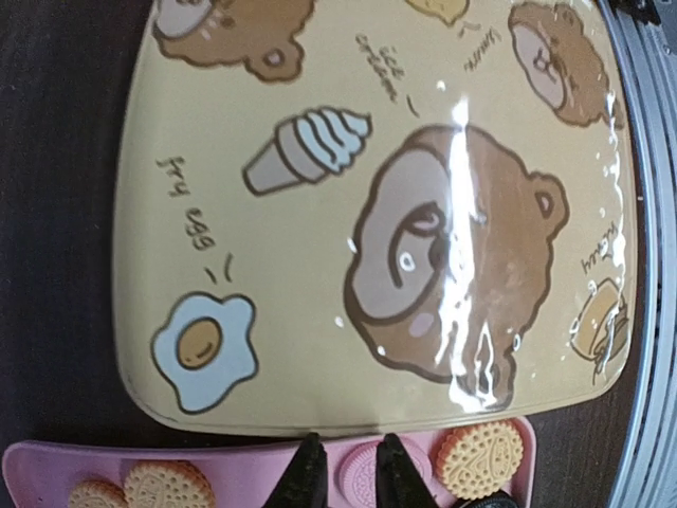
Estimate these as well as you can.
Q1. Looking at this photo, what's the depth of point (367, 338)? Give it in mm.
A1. 99 mm.

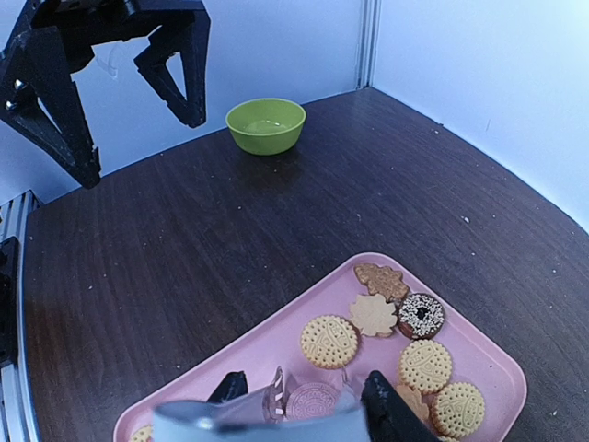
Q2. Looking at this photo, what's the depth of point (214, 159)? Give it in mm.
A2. 437 mm.

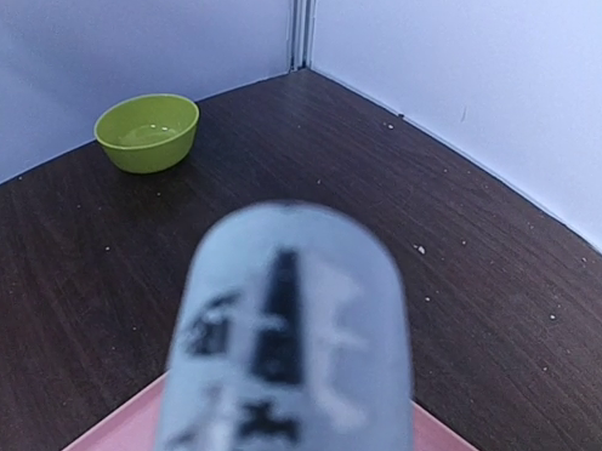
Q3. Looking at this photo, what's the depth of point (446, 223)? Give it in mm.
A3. 392 mm.

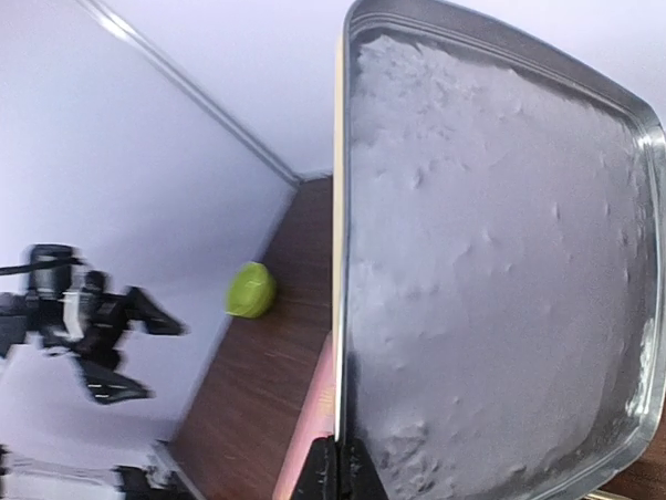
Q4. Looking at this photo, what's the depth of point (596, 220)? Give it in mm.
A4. 182 mm.

